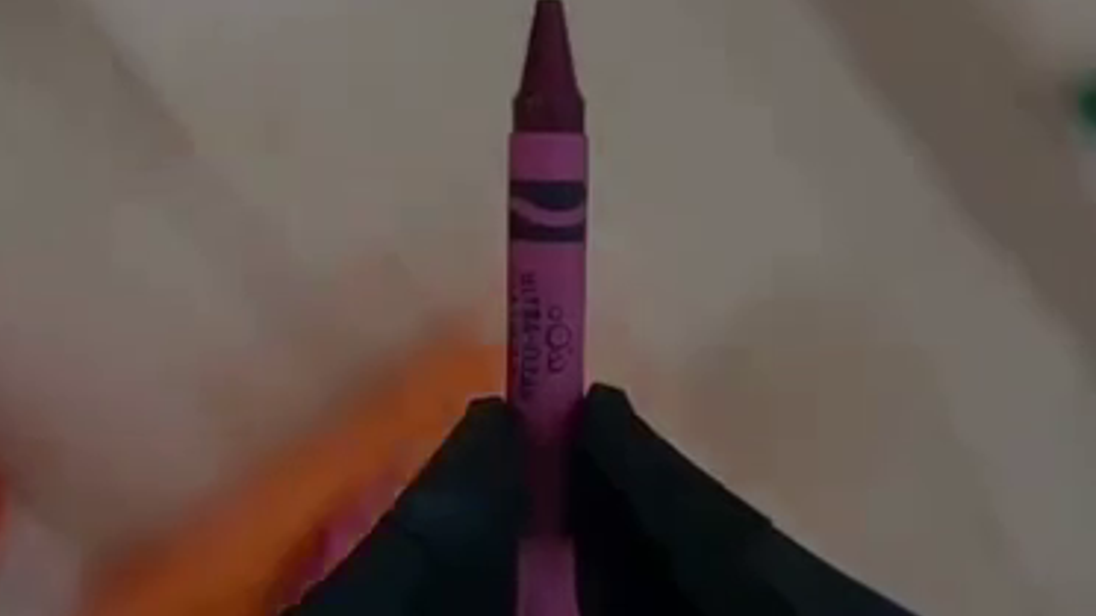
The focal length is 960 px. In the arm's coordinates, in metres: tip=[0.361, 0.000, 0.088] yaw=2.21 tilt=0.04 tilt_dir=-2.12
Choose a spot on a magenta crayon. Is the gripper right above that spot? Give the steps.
Magenta crayon: at (546, 249)
Spot straight below the gripper: (512, 214)
Offset right in the image ≈ -0.002 m
Offset up in the image ≈ 0.025 m, ignoring height (the point only appears below the landing spot because of the viewpoint)
Image right, in the arm's axes = (cos(yaw), sin(yaw)) = (cos(2.21), sin(2.21)) = (-0.597, 0.803)
Image up, in the arm's axes = (-sin(yaw), cos(yaw)) = (-0.803, -0.597)
Move = offset right * image right + offset up * image up = -0.002 * (-0.597, 0.803) + 0.025 * (-0.803, -0.597) = (-0.019, -0.017) m
New position = tip + move = (0.361, 0.000) + (-0.019, -0.017) = (0.342, -0.017) m
Length of the move = sqrt((-0.019)^2 + (-0.017)^2) = 0.025 m
Lined up (within 0.02 m)? 0.025 >= 0.02, so no
